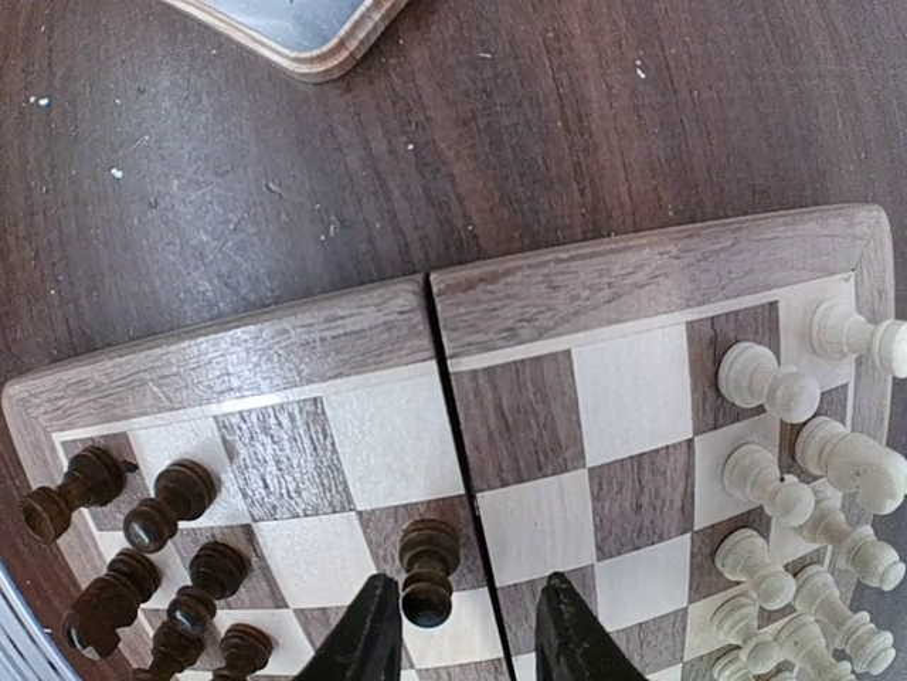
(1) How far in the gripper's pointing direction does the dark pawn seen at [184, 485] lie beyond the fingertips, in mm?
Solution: 15
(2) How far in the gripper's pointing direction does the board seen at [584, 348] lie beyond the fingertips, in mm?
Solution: 34
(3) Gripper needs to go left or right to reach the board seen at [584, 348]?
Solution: right
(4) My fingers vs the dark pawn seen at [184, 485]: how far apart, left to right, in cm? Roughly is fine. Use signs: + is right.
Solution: -7
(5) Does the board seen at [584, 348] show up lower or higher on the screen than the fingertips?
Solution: higher
